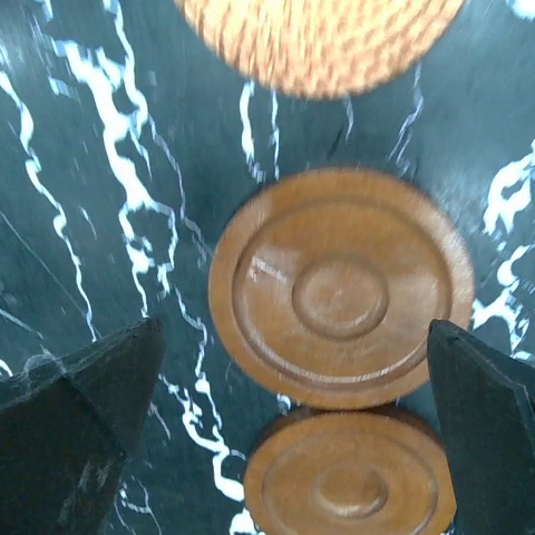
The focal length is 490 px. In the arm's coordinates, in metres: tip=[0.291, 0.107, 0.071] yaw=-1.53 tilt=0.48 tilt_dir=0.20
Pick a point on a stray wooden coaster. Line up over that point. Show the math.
Stray wooden coaster: at (346, 468)
Spot straight below the gripper: (306, 265)
Gap right in the picture ~ 0.019 m
Gap up in the picture ~ -0.111 m
Picture right, in the arm's axes = (cos(yaw), sin(yaw)) = (cos(-1.53), sin(-1.53)) = (0.041, -0.999)
Picture up, in the arm's axes = (-sin(yaw), cos(yaw)) = (0.999, 0.041)
Move = gap right * picture right + gap up * picture up = 0.019 * (0.041, -0.999) + (-0.111) * (0.999, 0.041) = (-0.110, -0.024) m
New position = tip + move = (0.291, 0.107) + (-0.110, -0.024) = (0.181, 0.083) m
Length of the move = sqrt((-0.110)**2 + (-0.024)**2) = 0.113 m
Already lined up (within 0.02 m)? 0.113 >= 0.02, so no
